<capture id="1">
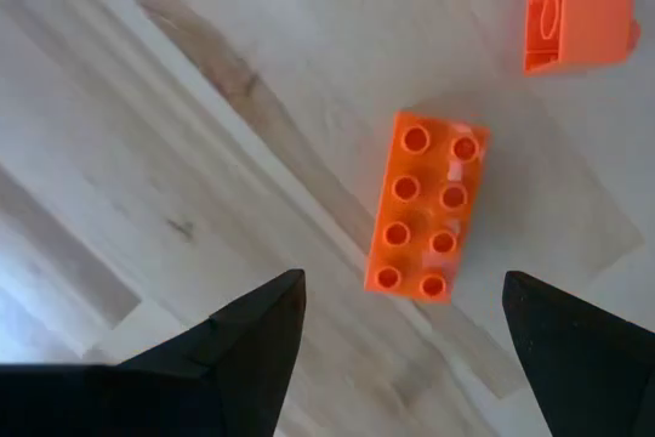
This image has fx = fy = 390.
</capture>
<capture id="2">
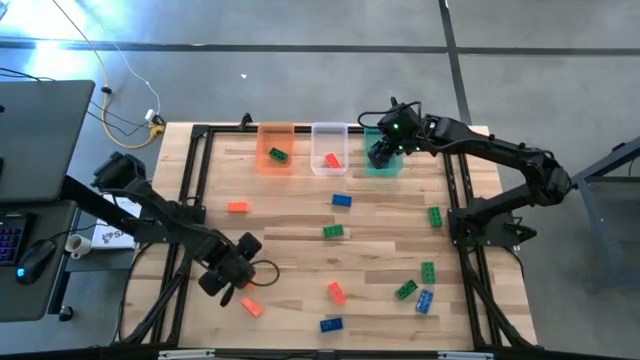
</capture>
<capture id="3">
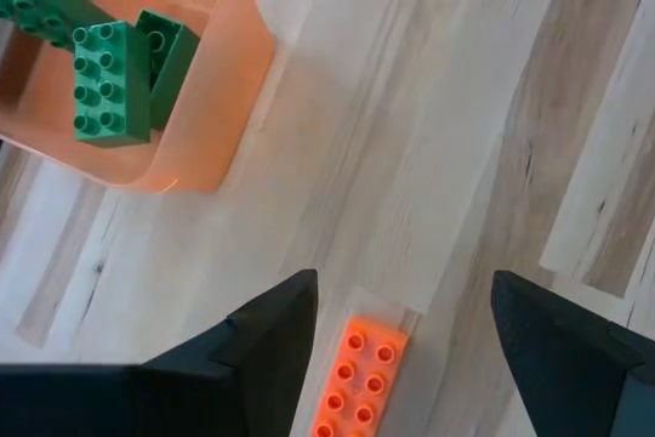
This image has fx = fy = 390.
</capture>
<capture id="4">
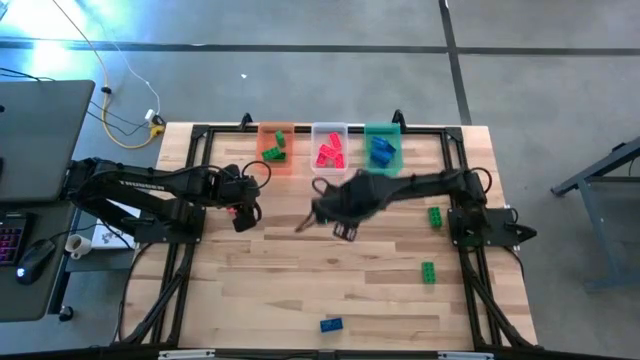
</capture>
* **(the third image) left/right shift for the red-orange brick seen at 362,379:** Left: 1.7 cm
